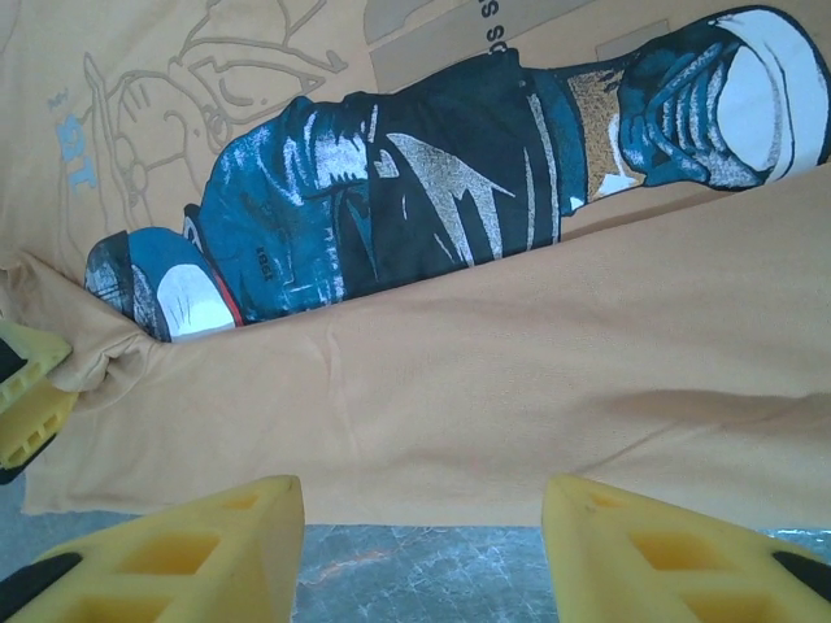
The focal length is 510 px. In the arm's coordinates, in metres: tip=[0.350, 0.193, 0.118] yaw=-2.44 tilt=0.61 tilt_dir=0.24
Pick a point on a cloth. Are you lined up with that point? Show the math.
Cloth: at (644, 356)
Spot straight below the gripper: (575, 359)
Offset right in the picture ≈ 0.022 m
Offset up in the picture ≈ 0.005 m
Picture right, in the arm's axes = (cos(yaw), sin(yaw)) = (cos(-2.44), sin(-2.44)) = (-0.764, -0.645)
Picture up, in the arm's axes = (-sin(yaw), cos(yaw)) = (0.645, -0.764)
Move = offset right · picture right + offset up · picture up = 0.022 · (-0.764, -0.645) + 0.005 · (0.645, -0.764) = (-0.014, -0.018) m
Goal = tip + move = (0.350, 0.193) + (-0.014, -0.018) = (0.336, 0.175) m
Distance to move = √((-0.014)² + (-0.018)²) = 0.023 m
Lined up (within 0.02 m)? 0.023 ≥ 0.02, so no
